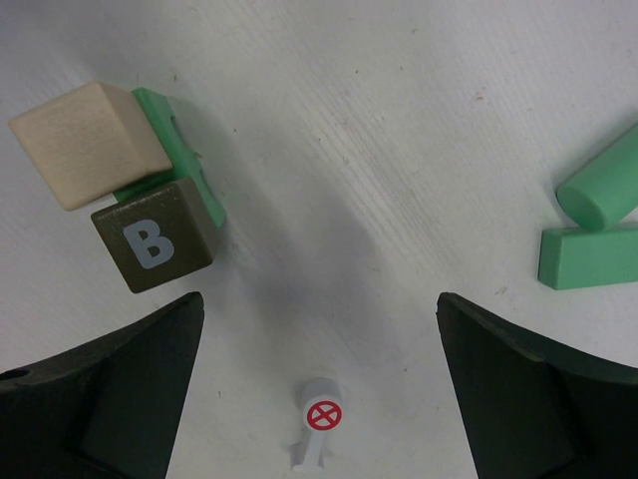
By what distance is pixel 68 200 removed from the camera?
0.118 m

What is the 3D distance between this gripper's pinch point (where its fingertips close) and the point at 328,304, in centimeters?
5.2

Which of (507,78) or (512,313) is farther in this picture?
(512,313)

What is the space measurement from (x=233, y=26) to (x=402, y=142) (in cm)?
9.0

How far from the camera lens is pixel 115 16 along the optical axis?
15.9 cm

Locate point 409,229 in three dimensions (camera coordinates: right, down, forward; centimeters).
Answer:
(4.1, -0.8, 19.6)

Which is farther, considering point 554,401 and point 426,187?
point 426,187

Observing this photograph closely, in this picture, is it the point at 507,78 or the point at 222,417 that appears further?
the point at 222,417

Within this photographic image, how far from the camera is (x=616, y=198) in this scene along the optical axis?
17.9 centimetres

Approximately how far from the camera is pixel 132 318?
18.9 centimetres

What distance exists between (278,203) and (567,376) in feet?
0.458

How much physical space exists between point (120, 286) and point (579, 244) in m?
0.226

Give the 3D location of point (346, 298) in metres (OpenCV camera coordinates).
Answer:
(0.010, 0.027, 0.201)

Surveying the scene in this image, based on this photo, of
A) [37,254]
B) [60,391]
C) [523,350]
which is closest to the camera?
[60,391]

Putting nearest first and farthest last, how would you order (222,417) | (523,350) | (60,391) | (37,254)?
(60,391)
(523,350)
(37,254)
(222,417)

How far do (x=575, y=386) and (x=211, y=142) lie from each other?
16.0 centimetres

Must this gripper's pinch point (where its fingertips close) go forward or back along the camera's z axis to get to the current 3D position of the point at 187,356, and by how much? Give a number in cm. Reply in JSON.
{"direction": "back", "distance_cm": 1.9}

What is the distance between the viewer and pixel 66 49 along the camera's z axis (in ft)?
0.523

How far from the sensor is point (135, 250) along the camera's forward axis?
12.6 cm

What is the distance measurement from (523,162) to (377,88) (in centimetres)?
8.3

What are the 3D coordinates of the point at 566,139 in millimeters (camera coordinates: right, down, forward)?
(121, -54, 195)

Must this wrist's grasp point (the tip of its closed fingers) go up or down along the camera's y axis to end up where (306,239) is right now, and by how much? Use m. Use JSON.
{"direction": "up", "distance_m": 0.021}

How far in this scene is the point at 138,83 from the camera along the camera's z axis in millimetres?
166

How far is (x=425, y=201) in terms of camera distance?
0.194 m

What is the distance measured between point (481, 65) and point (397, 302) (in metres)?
0.122

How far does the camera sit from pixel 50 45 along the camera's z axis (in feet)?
0.519

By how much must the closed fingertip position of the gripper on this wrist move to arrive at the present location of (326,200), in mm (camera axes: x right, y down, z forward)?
(1, -40, 38)
